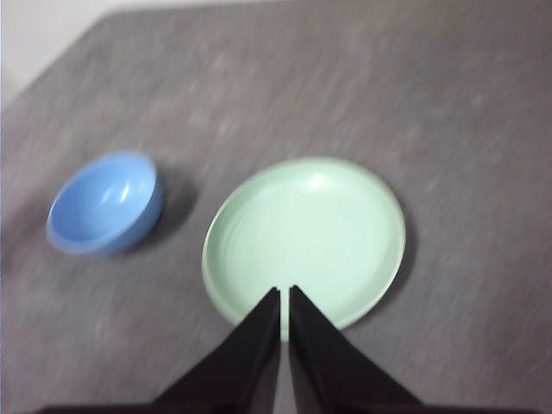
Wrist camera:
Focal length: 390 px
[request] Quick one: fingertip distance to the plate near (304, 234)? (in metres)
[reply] 0.28 m in a straight line.
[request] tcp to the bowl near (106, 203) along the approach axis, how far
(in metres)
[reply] 0.37 m or so.
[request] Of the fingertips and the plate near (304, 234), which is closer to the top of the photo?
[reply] The plate near (304, 234) is closer to the top edge than the fingertips.
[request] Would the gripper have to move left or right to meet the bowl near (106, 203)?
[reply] Pretty sure it's left.
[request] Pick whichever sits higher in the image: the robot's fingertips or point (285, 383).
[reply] The robot's fingertips are higher in the image.
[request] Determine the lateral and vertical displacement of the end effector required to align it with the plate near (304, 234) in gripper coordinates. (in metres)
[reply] The gripper should go 0.02 m to the right and 0.10 m down.
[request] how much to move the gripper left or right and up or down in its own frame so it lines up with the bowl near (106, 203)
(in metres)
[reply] To line the gripper up with the bowl near (106, 203) in its own frame, it should move 0.23 m to the left and 0.11 m down.
